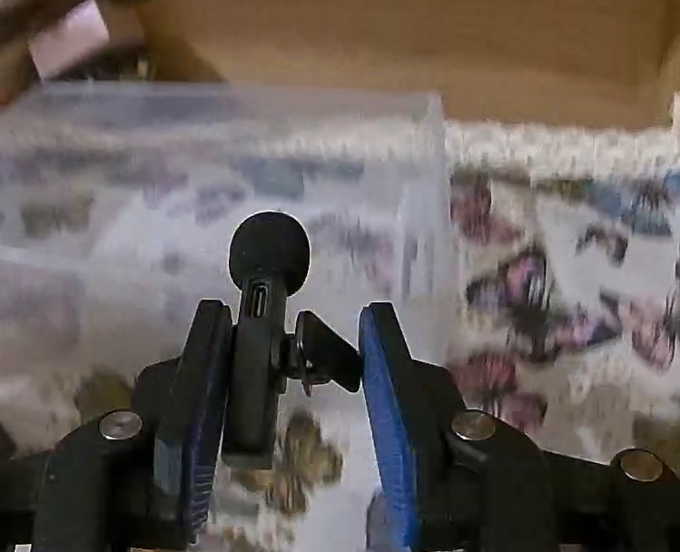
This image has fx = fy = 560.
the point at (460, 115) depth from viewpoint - 443 mm
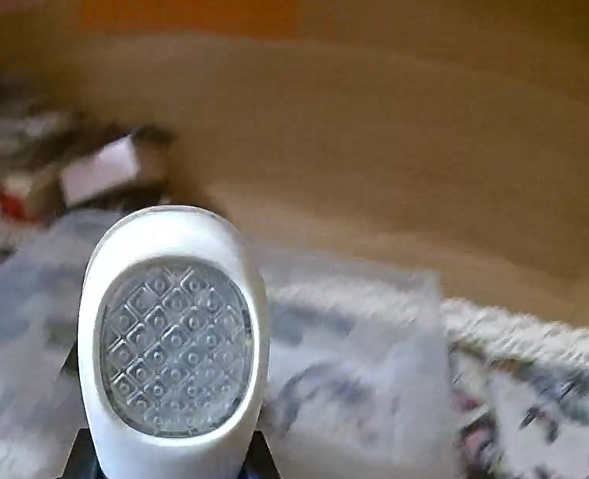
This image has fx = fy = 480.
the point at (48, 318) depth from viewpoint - 315 mm
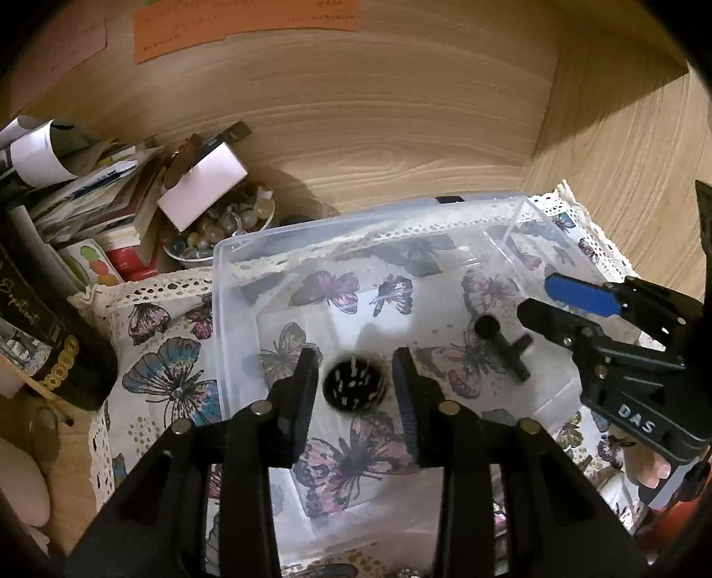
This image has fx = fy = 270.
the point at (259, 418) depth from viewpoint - 71 mm
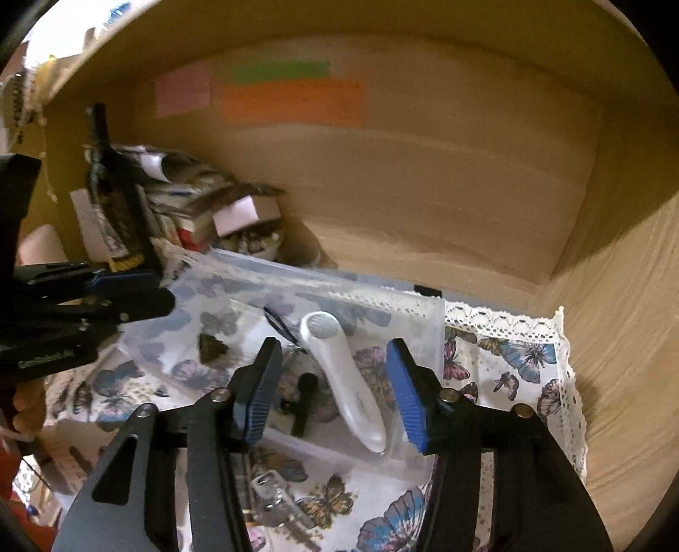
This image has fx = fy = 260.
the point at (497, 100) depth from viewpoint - 203 mm
